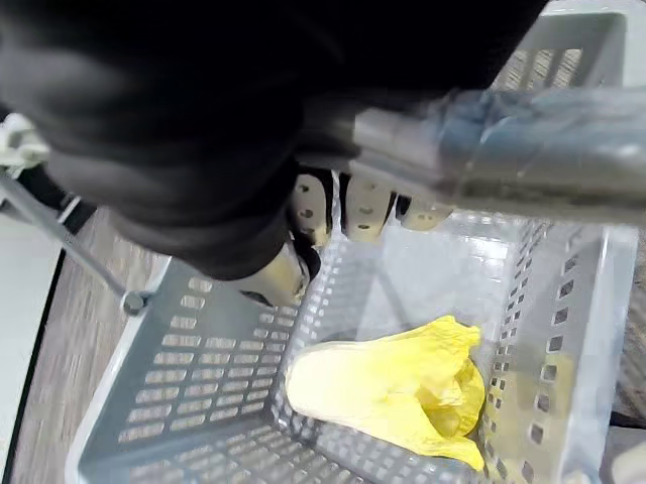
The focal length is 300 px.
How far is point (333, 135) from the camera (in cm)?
6.2
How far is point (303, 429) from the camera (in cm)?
32.4
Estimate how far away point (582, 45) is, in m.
0.167
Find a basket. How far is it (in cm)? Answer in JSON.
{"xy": [189, 407], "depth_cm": 25.4}
